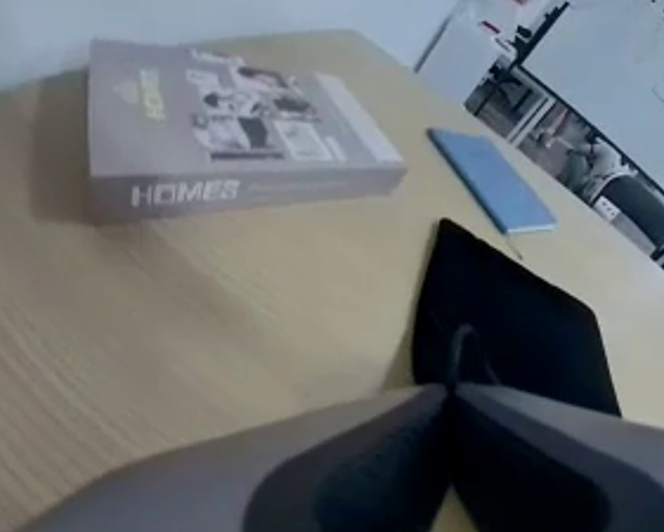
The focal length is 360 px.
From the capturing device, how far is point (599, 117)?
1.17 metres

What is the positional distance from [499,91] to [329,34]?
175.64 inches

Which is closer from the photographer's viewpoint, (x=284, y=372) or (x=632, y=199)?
(x=284, y=372)

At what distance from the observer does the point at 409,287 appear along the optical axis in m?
0.30

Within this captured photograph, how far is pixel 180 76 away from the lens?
0.28 meters

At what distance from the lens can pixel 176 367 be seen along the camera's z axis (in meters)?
0.20

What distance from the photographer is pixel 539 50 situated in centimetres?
118.4

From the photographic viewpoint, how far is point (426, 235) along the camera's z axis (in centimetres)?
35.6

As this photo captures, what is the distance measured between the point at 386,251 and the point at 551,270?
0.26 metres

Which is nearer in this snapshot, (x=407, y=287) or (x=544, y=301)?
(x=407, y=287)

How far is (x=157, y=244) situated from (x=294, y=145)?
130 mm

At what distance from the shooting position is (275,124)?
0.983 feet

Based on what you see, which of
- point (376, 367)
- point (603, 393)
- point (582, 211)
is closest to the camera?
point (376, 367)

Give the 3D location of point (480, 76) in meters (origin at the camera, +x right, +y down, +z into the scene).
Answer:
(0.652, -0.880, 1.396)

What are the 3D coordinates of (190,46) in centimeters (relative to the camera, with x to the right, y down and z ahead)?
(-19.5, -26.8, 41.2)

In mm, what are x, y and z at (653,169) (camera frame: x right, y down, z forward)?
(1418, -411, 1127)

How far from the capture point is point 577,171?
7.773ft

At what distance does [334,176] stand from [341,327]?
0.429 ft

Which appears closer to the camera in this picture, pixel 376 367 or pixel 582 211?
pixel 376 367

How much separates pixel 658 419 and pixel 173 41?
29.49 inches

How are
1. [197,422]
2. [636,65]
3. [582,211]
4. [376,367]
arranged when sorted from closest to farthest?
1. [197,422]
2. [376,367]
3. [582,211]
4. [636,65]

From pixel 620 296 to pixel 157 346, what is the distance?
2.000 ft

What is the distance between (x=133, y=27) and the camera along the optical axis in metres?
0.33
